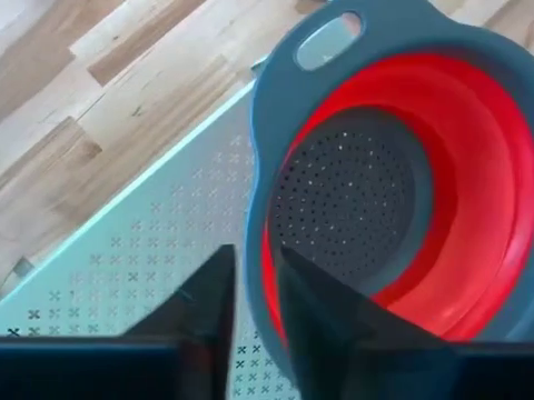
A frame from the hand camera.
With respect to the fingers, the red strainer at column 407, row 211 is located on the right.
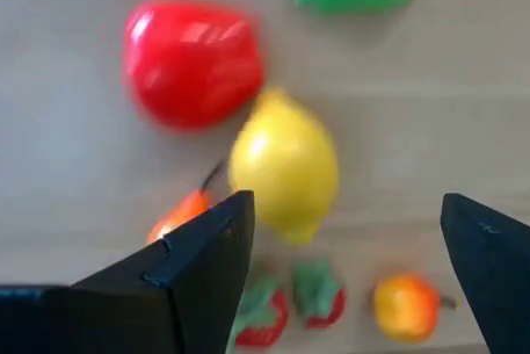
With respect to the fingers, the glossy red toy pepper at column 191, row 62 is located on the left.
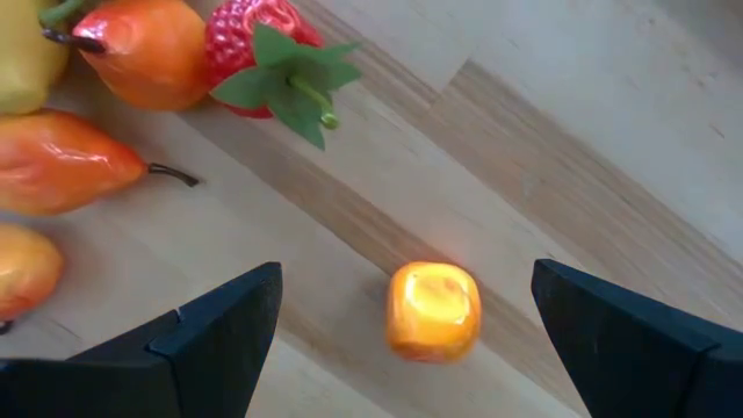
With respect to the fingers, the strawberry is located on the left.
